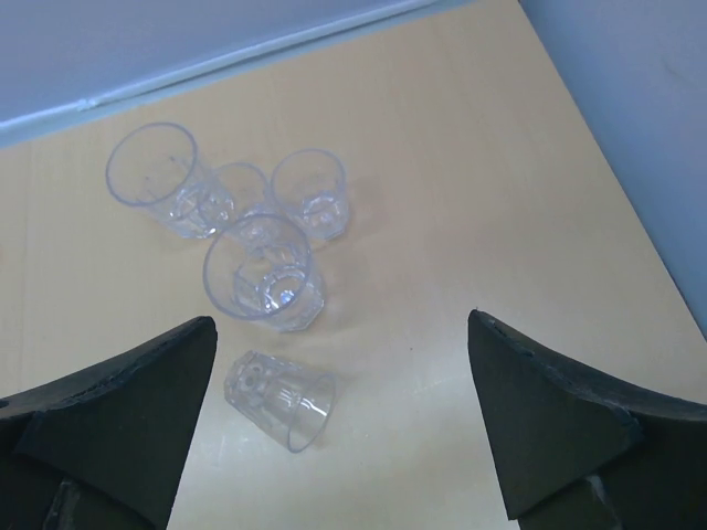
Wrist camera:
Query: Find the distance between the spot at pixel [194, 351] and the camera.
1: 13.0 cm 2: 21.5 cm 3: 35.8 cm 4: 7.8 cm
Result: 1
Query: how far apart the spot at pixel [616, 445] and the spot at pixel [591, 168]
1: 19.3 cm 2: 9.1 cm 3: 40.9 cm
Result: 3
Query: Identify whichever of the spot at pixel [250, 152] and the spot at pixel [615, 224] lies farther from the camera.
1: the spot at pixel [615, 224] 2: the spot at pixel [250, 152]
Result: 2
